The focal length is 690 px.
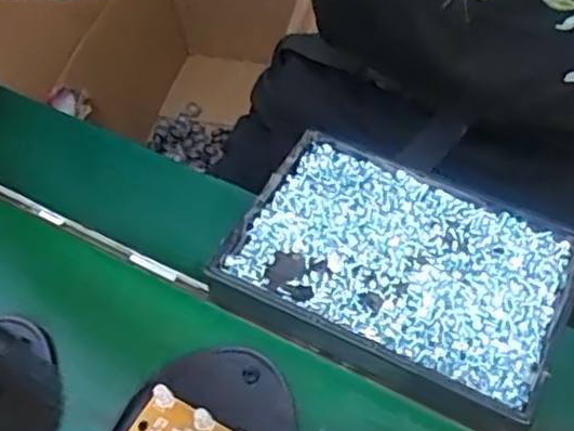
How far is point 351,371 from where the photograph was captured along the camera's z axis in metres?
0.279

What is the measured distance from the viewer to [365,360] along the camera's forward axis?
28.1 cm

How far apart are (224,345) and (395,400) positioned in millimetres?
70

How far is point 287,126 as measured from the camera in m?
0.485

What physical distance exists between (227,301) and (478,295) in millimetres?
102

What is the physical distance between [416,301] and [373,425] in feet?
0.162

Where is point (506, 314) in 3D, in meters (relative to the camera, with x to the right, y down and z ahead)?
(0.086, 0.039, 0.267)

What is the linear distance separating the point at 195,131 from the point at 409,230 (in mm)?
993

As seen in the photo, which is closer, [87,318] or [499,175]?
[87,318]

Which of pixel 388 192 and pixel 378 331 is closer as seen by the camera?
pixel 378 331

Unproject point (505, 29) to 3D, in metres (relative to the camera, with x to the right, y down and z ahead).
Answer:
(0.101, -0.086, 0.308)

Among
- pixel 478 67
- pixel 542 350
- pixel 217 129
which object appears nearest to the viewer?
pixel 542 350

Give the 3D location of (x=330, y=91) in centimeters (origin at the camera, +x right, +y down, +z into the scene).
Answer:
(3.0, -8.6, 47.4)

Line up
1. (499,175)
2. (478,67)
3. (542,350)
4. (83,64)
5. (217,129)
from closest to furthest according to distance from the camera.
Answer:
(542,350) < (478,67) < (499,175) < (83,64) < (217,129)

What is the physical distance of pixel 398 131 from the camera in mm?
431

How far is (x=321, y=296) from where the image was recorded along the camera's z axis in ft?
0.912

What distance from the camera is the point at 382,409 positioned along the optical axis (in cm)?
26.8

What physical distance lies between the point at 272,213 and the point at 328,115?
7.22 inches

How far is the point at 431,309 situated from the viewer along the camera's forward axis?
271 mm

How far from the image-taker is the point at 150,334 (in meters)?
0.279

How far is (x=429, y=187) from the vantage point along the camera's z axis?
305mm

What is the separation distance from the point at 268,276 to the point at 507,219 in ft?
0.343

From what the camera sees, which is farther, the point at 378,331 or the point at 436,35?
the point at 436,35
